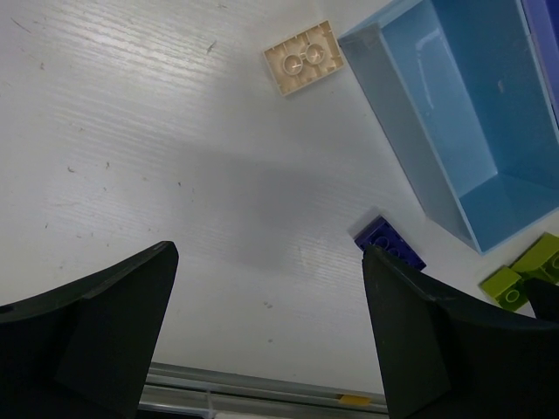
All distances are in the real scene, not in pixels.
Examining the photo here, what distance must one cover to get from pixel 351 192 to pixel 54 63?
226 millimetres

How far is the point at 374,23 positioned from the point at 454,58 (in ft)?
0.365

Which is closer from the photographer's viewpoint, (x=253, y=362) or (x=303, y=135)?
(x=303, y=135)

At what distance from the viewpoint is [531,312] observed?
35.2cm

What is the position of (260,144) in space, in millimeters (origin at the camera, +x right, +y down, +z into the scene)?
(-14, -51, 255)

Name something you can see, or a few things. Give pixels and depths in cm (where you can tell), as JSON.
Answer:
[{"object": "light blue tray", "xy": [454, 114], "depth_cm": 26.4}, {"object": "blue trays", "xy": [428, 131]}, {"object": "tan lego", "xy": [302, 58], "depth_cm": 22.1}]

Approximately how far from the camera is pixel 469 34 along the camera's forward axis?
22.2 cm

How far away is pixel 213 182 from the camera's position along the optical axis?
260 mm

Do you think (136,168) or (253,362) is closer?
(136,168)

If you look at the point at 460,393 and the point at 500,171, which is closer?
the point at 460,393

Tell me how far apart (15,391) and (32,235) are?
234 millimetres

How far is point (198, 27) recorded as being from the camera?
0.730 feet

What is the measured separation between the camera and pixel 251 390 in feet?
1.117

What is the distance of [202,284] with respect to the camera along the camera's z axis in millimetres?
289

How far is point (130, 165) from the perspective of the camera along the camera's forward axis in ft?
0.811

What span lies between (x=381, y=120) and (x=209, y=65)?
0.129 meters

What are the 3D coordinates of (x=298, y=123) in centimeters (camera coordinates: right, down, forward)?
(1.4, -6.6, 25.3)

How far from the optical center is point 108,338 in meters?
0.094
